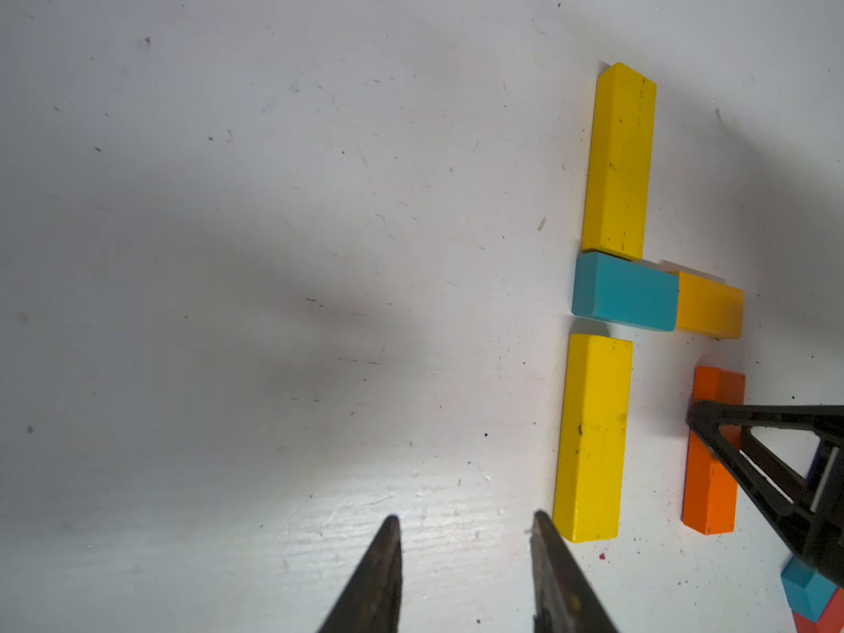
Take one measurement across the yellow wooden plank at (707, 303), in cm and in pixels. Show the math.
True size ~ 3.0 cm
Edges: (701, 333), (712, 281)
Size in pixels = sqrt((712 - 701)**2 + (333 - 281)**2) = 53 px
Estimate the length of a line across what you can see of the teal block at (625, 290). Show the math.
True size ~ 3.0 cm
Edges: (620, 323), (631, 262)
Size in pixels = sqrt((631 - 620)**2 + (323 - 262)**2) = 62 px
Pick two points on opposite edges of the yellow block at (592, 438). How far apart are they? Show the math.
True size ~ 3.2 cm
Edges: (561, 436), (624, 442)
Size in pixels = sqrt((624 - 561)**2 + (442 - 436)**2) = 63 px
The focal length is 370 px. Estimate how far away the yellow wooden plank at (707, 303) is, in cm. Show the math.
Distance from the camera = focal length * true size / size in pixels = 370 * 3.0 / 53 = 20.9 cm
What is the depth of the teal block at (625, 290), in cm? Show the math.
Distance from the camera = focal length * true size / size in pixels = 370 * 3.0 / 62 = 17.9 cm
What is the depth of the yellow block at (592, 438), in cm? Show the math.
Distance from the camera = focal length * true size / size in pixels = 370 * 3.2 / 63 = 18.8 cm
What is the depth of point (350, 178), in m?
0.143
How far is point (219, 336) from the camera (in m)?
0.125
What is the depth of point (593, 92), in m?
0.196
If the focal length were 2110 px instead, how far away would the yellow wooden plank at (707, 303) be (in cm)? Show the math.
Distance from the camera = focal length * true size / size in pixels = 2110 * 3.0 / 53 = 119.4 cm
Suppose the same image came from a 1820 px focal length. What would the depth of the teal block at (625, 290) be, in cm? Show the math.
Distance from the camera = focal length * true size / size in pixels = 1820 * 3.0 / 62 = 88.1 cm
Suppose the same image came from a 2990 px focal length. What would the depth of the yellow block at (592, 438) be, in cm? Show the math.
Distance from the camera = focal length * true size / size in pixels = 2990 * 3.2 / 63 = 151.9 cm
